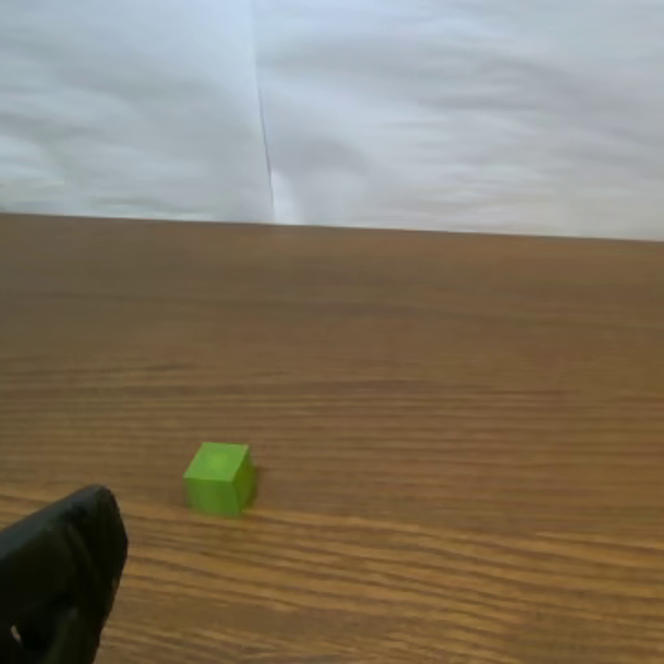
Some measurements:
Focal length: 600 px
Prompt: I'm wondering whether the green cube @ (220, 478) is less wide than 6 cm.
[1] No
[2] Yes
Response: [2] Yes

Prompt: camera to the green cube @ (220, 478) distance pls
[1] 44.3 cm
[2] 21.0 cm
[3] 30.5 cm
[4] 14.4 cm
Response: [3] 30.5 cm

